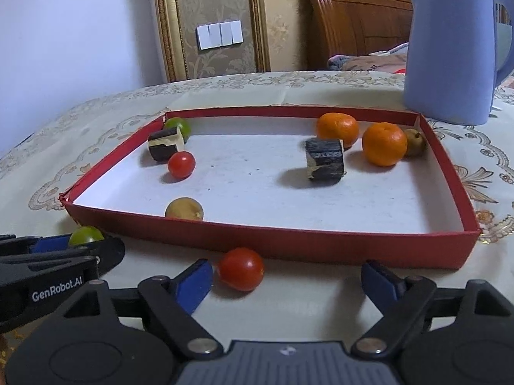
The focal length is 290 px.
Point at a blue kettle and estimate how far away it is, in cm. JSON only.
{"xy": [454, 75], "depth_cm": 32.9}
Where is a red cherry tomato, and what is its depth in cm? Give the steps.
Location: (240, 268)
Edge pixels: (230, 286), (253, 251)
Apparent span = √((253 - 230)² + (286 - 251)²) = 42 px
Physical span ≈ 2.4 cm
Depth = focal length · physical span / apparent span = 290 · 2.4 / 42 = 16.6 cm
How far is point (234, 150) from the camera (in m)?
0.313
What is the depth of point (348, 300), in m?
0.154
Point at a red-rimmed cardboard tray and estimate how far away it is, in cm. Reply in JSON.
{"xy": [409, 214], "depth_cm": 20.8}
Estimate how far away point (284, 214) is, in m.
0.219
